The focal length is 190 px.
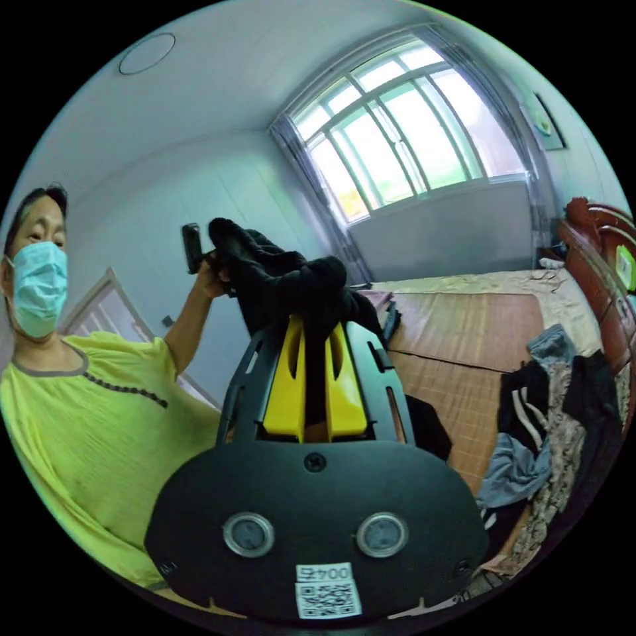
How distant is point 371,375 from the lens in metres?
0.08

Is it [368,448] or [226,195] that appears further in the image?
[226,195]

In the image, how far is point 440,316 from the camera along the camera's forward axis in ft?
3.21

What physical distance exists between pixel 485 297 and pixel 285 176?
252.5 centimetres

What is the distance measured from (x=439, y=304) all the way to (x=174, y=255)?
86.14 inches

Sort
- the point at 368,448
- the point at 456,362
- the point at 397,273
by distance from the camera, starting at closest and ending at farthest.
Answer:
the point at 368,448
the point at 456,362
the point at 397,273

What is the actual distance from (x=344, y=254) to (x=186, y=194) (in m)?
2.04

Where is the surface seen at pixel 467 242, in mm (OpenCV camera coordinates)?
(1376, -754, 1329)

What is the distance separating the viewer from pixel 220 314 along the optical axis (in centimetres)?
164.2

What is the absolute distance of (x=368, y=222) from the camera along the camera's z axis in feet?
6.51

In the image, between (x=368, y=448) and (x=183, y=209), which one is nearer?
(x=368, y=448)

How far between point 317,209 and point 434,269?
164.4cm

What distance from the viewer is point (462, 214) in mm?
1224

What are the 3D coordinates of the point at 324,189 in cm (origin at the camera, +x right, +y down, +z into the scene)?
(4.4, -167.6, 199.5)

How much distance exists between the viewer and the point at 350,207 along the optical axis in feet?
6.90

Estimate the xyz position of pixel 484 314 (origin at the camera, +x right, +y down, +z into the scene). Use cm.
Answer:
(90.0, -4.5, 78.8)

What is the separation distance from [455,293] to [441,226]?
86.4cm

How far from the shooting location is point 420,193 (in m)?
1.41

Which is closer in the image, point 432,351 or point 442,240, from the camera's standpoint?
point 432,351

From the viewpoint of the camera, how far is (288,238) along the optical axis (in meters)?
2.04

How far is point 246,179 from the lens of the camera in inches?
66.22

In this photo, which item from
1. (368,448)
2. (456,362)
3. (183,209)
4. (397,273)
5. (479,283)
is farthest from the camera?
(397,273)

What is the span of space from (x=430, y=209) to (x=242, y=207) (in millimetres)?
1945
